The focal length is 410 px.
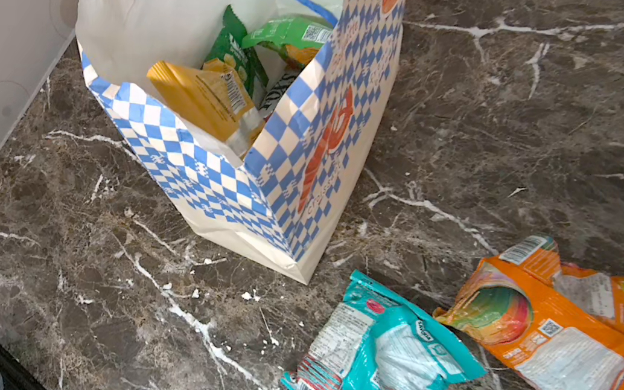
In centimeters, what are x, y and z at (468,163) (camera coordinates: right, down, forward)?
(15.8, -3.0, 49.7)

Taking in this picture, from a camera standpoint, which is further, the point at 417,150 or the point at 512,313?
the point at 417,150

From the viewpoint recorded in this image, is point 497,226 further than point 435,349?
Yes

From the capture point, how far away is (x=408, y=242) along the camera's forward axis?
1.540ft

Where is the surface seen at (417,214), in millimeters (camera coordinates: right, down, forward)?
(106, 21, 480)

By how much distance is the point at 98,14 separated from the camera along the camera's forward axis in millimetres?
274

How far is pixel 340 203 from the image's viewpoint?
43.4cm

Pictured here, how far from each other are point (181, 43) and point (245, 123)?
0.10m

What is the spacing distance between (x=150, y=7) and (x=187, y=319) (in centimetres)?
31.3

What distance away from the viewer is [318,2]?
497 mm

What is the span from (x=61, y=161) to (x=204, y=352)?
361 millimetres

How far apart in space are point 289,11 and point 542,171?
32.4cm

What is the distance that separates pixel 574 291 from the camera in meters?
0.40

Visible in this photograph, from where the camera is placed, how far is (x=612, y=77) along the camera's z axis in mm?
519

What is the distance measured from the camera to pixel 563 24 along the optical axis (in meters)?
0.55

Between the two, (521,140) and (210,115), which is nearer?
(210,115)

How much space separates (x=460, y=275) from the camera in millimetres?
453
